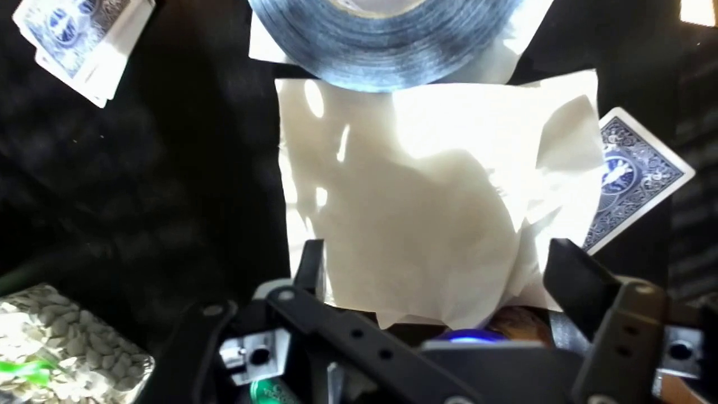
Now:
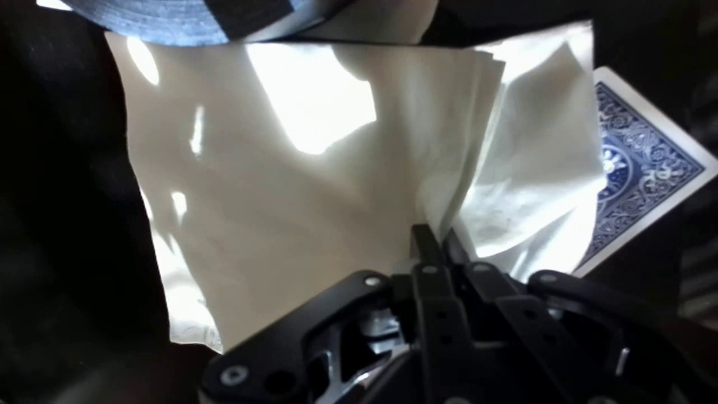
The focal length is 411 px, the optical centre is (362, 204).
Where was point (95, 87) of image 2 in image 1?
[269, 110]
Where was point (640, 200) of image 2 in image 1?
[642, 193]
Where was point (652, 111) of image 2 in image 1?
[648, 135]
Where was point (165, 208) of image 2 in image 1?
[307, 197]
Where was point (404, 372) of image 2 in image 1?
on the gripper
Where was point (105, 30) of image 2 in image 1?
[285, 74]
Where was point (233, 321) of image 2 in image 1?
[342, 279]
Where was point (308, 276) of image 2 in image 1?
[406, 244]
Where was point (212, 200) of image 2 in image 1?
[343, 189]
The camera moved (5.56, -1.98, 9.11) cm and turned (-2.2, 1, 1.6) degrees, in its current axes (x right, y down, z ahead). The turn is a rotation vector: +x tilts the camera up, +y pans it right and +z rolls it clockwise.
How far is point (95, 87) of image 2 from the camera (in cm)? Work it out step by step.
Same point in image 1: (269, 110)
Lens distortion: small
Without the rotation = (269, 110) rotated by (2.2, -1, -1.6) degrees = (258, 96)
Disparity in x = 258 − 95 = 163 px
Pixels from centre = 258 − 362 = -104 px
Depth = (focal length × move right − pixels from centre × move ahead) ÷ disparity = (411 × 5.56 − (-104) × 9.11) ÷ 163 = (2285.16 − (-947.44)) ÷ 163 = 3232.6 ÷ 163 = 19.8 cm
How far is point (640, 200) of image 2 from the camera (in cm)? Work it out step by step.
Same point in image 1: (642, 193)
Lens distortion: small
Without the rotation = (642, 193) rotated by (2.2, -1, -1.6) degrees = (632, 170)
Disparity in y = 170 − 200 = -30 px
Pixels from centre = 170 − 204 = -34 px
Depth = (focal length × move down − pixels from centre × move ahead) ÷ disparity = (411 × (-1.98) − (-34) × 9.11) ÷ (-30) = (-813.78 − (-309.74)) ÷ (-30) = -504.04 ÷ (-30) = 16.8 cm
